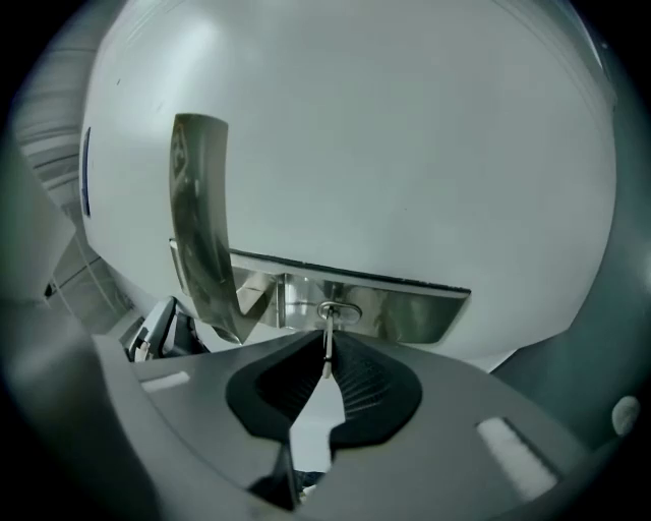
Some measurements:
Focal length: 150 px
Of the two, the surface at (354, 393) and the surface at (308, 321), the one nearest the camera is the surface at (354, 393).
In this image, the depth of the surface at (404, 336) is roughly 15.2 cm.
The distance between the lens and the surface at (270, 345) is 7.7 cm.
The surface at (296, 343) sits 8.3 cm from the camera.
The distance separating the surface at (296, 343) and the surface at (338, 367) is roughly 3.8 cm.
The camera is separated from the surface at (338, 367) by 9.4 cm.
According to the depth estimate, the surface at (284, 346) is 7.6 cm from the camera.
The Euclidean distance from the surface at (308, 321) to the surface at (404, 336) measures 10.8 cm.
